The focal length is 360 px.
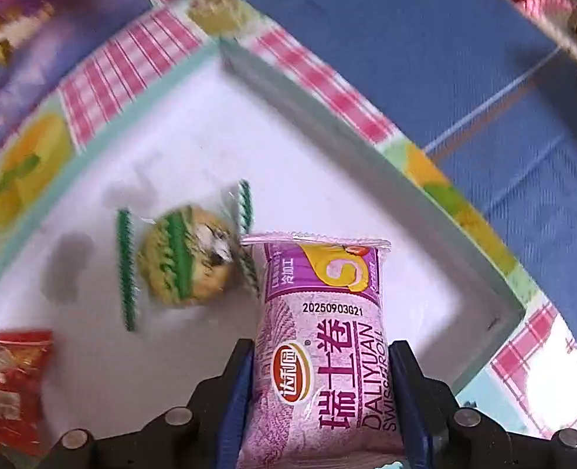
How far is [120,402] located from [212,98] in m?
0.19

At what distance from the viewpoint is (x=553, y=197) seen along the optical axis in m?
0.16

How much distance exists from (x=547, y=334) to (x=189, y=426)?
0.17 metres

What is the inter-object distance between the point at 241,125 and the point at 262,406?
0.17m

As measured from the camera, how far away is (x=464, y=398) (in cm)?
14.6

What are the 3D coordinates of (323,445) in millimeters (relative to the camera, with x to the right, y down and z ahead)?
(8, 55, 82)

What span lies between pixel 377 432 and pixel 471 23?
0.878 ft

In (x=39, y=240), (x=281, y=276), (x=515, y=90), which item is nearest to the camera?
(x=281, y=276)

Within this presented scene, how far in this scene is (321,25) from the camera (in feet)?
0.74

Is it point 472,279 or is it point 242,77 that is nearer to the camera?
point 472,279

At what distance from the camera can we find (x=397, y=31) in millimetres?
214

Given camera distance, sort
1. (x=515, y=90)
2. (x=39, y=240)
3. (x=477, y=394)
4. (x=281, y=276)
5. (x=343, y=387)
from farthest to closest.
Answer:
(x=39, y=240), (x=515, y=90), (x=477, y=394), (x=281, y=276), (x=343, y=387)

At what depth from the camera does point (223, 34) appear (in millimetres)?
241

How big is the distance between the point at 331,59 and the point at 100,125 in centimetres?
17.3

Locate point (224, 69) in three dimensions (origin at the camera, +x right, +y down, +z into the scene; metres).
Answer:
(-0.044, -0.110, 0.220)

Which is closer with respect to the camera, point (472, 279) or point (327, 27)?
point (472, 279)

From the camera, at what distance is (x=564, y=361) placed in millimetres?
138

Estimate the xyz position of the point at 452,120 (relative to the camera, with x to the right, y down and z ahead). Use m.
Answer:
(0.095, -0.068, 0.188)

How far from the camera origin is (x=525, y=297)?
0.501ft

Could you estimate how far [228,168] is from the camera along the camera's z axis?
20.2 cm

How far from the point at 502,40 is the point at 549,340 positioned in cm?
20.6

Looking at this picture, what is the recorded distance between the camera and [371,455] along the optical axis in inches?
3.27

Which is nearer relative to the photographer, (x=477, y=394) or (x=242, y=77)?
(x=477, y=394)
